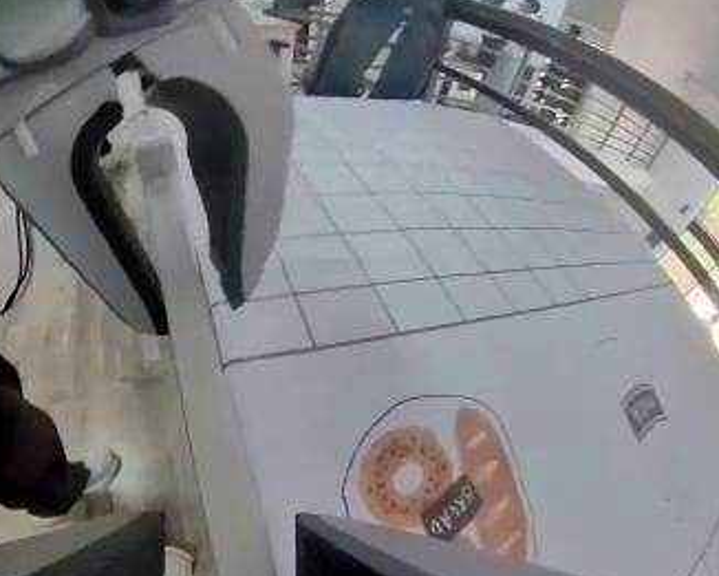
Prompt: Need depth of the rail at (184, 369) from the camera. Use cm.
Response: 11.0 cm

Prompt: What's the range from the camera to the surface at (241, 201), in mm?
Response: 118 mm

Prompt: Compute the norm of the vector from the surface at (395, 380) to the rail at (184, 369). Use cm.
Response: 15.8 cm

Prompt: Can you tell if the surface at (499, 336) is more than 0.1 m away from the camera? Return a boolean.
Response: true

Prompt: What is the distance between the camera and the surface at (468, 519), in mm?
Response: 184 mm

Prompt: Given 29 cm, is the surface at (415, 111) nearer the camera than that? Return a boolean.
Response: false

